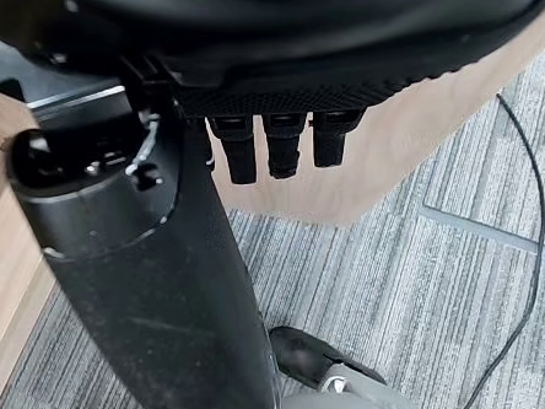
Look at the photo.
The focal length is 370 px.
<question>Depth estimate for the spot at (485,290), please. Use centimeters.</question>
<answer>About 64.7 cm.</answer>
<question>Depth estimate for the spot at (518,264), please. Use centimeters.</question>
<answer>About 66.1 cm.</answer>
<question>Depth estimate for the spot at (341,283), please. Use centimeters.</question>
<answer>About 63.8 cm.</answer>
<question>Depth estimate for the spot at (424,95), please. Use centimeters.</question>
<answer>About 19.7 cm.</answer>
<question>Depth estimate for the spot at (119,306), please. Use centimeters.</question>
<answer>About 6.6 cm.</answer>
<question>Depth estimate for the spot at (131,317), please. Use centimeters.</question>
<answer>About 6.7 cm.</answer>
